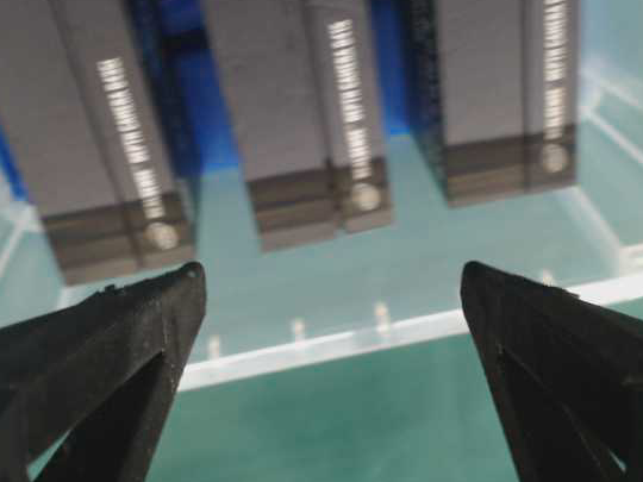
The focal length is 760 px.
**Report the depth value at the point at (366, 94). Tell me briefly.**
I'd say 27.7cm.

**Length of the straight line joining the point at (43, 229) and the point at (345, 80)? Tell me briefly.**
Straight line: 12.7cm.

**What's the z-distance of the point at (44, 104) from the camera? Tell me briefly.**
I'd say 26.5cm.

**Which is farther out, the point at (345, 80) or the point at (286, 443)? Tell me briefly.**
I'd go with the point at (286, 443).

